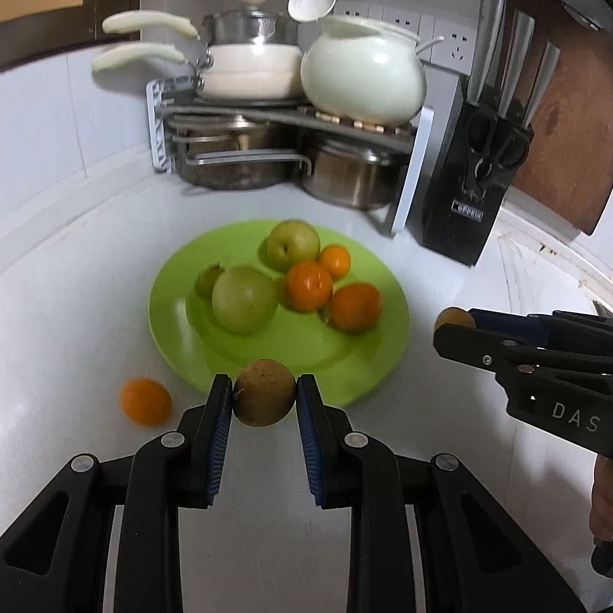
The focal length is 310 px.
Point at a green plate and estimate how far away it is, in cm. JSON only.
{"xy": [348, 363], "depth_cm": 21.3}
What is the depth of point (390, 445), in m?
0.18
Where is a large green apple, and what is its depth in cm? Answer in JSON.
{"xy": [293, 241], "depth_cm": 26.3}
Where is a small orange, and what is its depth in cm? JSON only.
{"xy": [306, 283], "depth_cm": 23.5}
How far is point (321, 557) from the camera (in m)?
0.13
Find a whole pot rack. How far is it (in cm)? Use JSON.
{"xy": [169, 96], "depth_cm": 38.2}
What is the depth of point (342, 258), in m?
0.27
